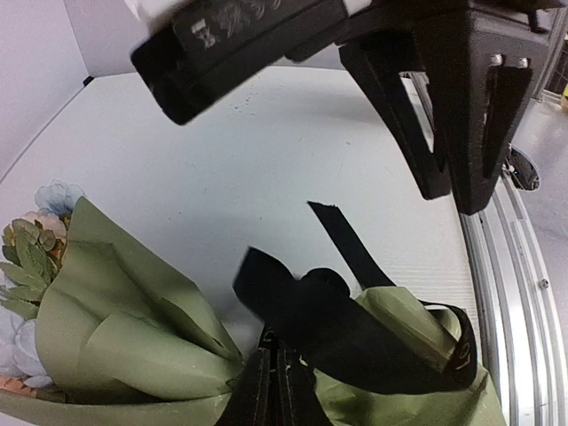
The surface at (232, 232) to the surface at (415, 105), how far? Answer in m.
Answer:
roughly 0.36 meters
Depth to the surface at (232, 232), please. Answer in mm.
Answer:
roughly 302 millimeters
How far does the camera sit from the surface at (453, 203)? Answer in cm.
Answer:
roughly 31 centimeters
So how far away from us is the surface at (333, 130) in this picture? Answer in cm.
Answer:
roughly 40 centimeters
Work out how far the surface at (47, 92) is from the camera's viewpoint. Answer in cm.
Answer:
roughly 50 centimeters
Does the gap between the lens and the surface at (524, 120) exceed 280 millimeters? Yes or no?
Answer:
yes
